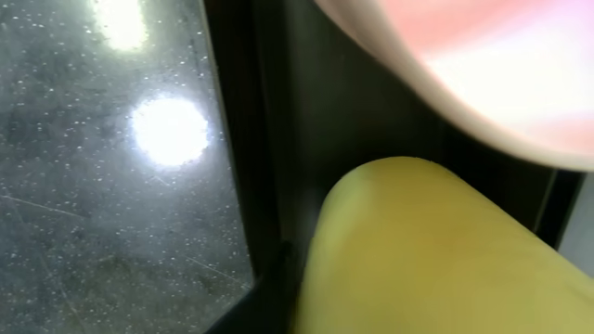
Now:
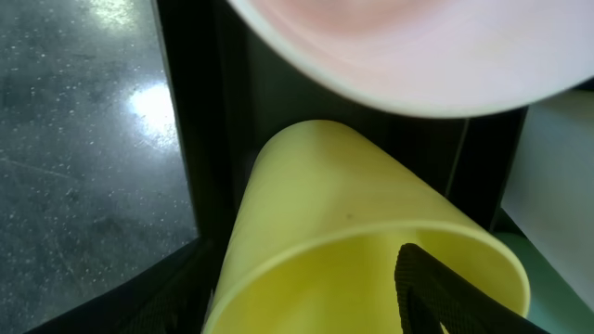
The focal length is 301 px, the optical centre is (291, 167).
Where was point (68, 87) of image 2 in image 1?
[76, 122]
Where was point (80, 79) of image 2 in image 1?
[89, 113]
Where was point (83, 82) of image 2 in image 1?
[92, 116]
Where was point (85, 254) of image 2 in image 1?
[90, 294]
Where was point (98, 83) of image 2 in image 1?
[109, 118]
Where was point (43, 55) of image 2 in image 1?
[51, 89]
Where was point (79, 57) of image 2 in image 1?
[89, 91]
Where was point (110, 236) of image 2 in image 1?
[117, 275]
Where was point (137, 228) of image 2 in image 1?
[146, 267]
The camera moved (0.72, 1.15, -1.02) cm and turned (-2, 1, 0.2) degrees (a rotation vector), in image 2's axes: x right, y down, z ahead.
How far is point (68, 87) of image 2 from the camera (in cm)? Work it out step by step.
Same point in image 1: (76, 122)
Lens distortion: small
With the camera's turn undone = (76, 122) rotated by (2, -1, -0.2) degrees = (66, 111)
Disparity in y = 111 − 87 = 24 px
Pixels from centre = 111 − 167 = -56 px
Depth = (focal length × move down − pixels from centre × move ahead) / disparity = (301 × 1.15 − (-56) × (-1.02)) / 24 = (346.15 − 57.12) / 24 = 289.03 / 24 = 12.0 cm
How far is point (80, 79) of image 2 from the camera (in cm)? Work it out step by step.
Same point in image 1: (89, 113)
Lens distortion: small
With the camera's turn undone = (89, 113) rotated by (2, -1, -0.2) degrees = (80, 102)
Disparity in y = 102 − 79 = 23 px
Pixels from centre = 102 − 167 = -65 px
Depth = (focal length × move down − pixels from centre × move ahead) / disparity = (301 × 1.15 − (-65) × (-1.02)) / 23 = (346.15 − 66.3) / 23 = 279.85 / 23 = 12.2 cm
